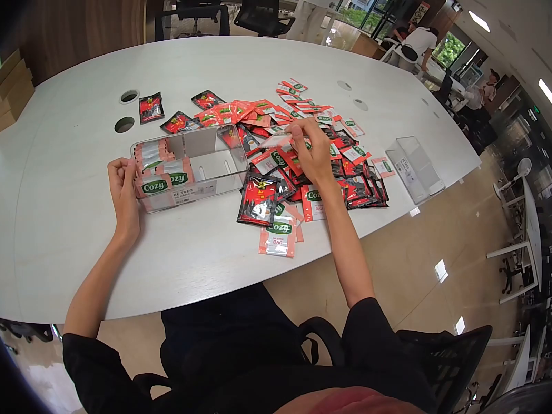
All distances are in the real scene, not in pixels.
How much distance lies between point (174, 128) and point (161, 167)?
16.0cm

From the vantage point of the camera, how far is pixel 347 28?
708.4 cm

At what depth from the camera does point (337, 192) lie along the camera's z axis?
1.303 ft

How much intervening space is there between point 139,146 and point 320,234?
1.273ft

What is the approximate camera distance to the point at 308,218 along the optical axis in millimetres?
433

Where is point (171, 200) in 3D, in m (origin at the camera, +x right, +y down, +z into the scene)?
(-0.183, -0.009, 0.338)

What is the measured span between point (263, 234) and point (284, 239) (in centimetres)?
3.8

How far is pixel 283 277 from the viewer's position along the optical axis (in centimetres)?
107.0

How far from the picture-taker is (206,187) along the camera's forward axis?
357 mm

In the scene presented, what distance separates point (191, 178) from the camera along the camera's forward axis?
349 mm

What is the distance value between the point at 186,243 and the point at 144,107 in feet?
1.233

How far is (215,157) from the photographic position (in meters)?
0.432

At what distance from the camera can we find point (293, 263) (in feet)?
1.257

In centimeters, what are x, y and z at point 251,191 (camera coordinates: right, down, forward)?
(-4.7, -2.9, 40.7)

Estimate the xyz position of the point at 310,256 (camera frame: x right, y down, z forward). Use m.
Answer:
(0.065, 0.096, 0.397)

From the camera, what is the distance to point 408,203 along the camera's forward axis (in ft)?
1.747
